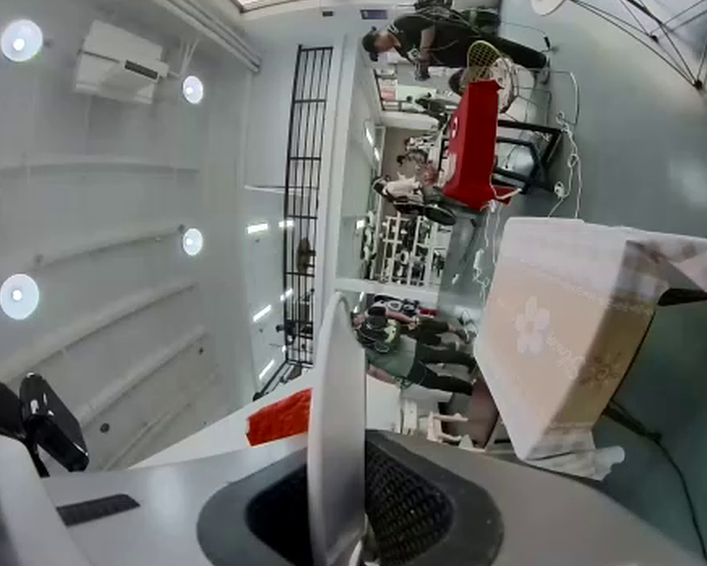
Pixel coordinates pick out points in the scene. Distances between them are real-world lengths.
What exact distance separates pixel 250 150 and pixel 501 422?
6706 millimetres

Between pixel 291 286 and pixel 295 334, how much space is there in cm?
132.7

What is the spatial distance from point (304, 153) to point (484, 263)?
4.410 metres

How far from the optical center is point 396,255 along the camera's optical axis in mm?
5515

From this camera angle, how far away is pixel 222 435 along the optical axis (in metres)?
2.421

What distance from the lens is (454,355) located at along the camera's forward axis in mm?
2412

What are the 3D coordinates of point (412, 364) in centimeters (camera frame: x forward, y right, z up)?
(233.8, 59.9, -81.3)

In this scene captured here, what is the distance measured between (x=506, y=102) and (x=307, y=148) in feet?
15.050

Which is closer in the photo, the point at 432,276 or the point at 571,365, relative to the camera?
the point at 571,365

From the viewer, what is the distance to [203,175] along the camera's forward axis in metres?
5.567

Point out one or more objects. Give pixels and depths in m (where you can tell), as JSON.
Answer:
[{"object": "plate", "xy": [336, 422]}, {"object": "draped table", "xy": [574, 331], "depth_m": 0.439}]

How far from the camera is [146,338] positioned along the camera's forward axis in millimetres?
4665

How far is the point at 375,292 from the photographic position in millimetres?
5370

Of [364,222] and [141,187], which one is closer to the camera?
[141,187]

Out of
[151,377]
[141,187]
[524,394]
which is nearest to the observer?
[524,394]

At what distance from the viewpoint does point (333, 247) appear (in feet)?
17.537

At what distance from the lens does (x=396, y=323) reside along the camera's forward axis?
2430 mm

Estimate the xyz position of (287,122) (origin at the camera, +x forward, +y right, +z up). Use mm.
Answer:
(5017, -1472, 3641)
